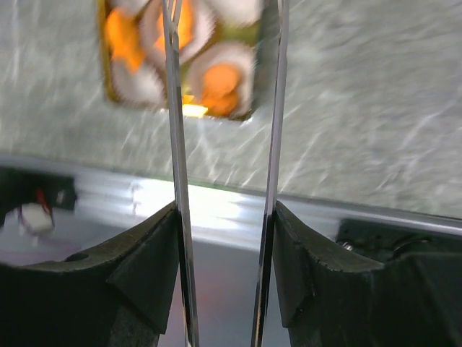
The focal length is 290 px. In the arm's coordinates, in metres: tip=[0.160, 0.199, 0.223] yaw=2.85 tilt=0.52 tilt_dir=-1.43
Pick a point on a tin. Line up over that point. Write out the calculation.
Tin: at (245, 97)
Where the gripper would land: (276, 119)
Gap right in the picture: about -0.033 m
Gap up in the picture: about 0.028 m
Picture right, in the arm's axes = (cos(yaw), sin(yaw)) = (cos(2.85), sin(2.85)) = (-0.958, 0.287)
Picture up, in the arm's axes = (-sin(yaw), cos(yaw)) = (-0.287, -0.958)
Move = gap right * picture right + gap up * picture up = -0.033 * (-0.958, 0.287) + 0.028 * (-0.287, -0.958) = (0.024, -0.036) m
New position = tip + move = (0.160, 0.199) + (0.024, -0.036) = (0.184, 0.163) m
Distance to move = sqrt(0.024^2 + (-0.036)^2) = 0.043 m
Lined up before moving (within 0.02 m)? 0.043 >= 0.02, so no
